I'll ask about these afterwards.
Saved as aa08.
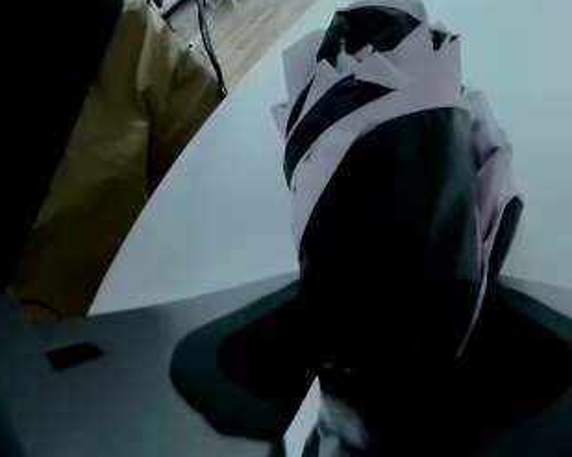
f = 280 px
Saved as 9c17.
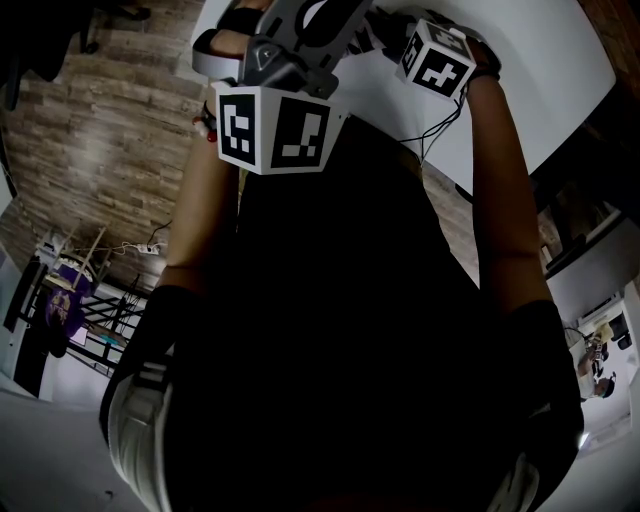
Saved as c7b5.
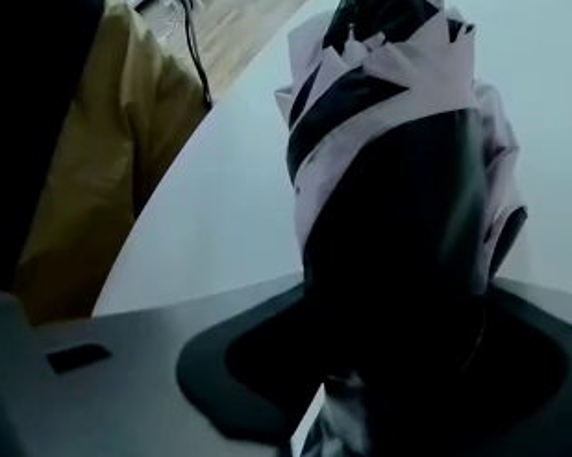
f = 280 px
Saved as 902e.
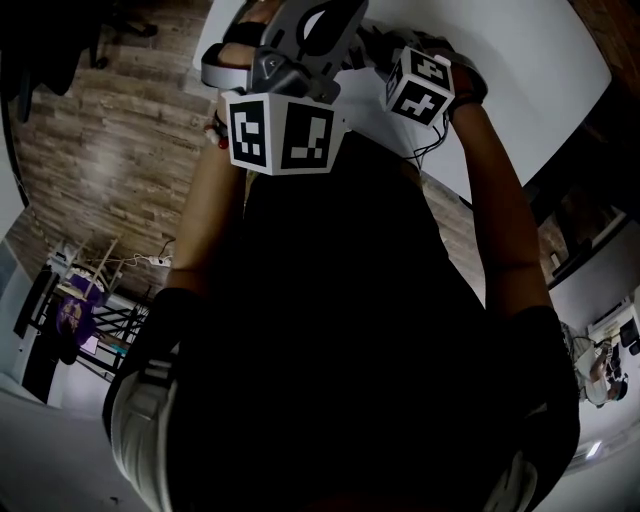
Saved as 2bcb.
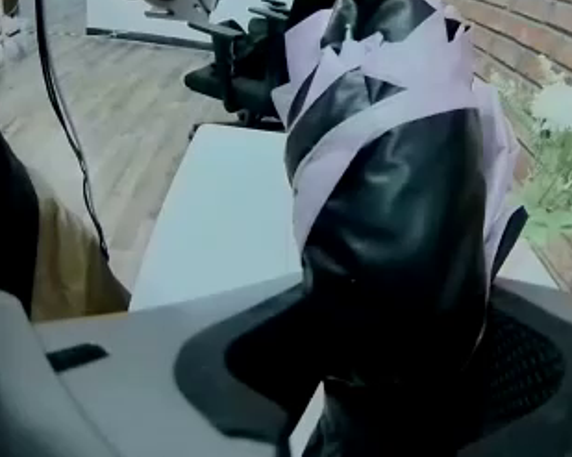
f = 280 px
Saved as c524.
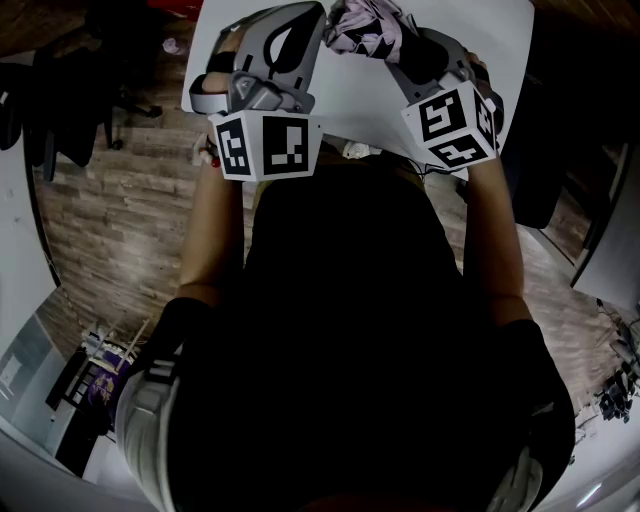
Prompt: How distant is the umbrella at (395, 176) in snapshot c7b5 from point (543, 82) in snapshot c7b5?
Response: 17.0 centimeters

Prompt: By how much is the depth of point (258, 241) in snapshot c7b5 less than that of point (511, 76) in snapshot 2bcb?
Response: 22.1 centimeters

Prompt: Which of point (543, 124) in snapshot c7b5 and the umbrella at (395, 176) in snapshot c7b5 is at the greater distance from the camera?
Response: point (543, 124) in snapshot c7b5

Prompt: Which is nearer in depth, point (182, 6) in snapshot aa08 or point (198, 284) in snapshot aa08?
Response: point (198, 284) in snapshot aa08

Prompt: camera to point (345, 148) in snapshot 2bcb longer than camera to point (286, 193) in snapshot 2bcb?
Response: no

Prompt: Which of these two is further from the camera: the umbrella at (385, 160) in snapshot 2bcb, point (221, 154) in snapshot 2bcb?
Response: point (221, 154) in snapshot 2bcb

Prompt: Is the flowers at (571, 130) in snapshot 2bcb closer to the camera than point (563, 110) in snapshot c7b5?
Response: no

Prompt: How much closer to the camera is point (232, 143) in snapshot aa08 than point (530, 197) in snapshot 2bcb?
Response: 4.0 centimeters

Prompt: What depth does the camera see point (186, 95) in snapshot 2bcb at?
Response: 195.5 centimeters

